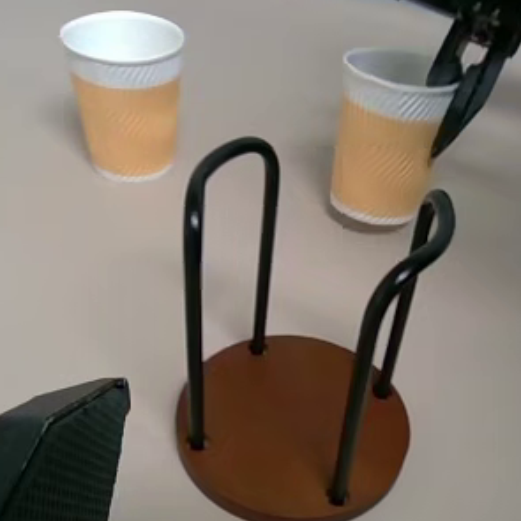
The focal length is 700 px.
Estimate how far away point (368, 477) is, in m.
0.29
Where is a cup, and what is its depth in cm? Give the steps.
Pixel: (138, 103)
Edges: (121, 11), (121, 179)
Span in the image = 179 - 11 = 168 px
Actual span ≈ 10.2 cm
Distance from the camera = focal length * actual span / span in the image = 700 * 10.2 / 168 = 42.5 cm
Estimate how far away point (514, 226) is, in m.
0.44
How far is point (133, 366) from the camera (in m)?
0.34
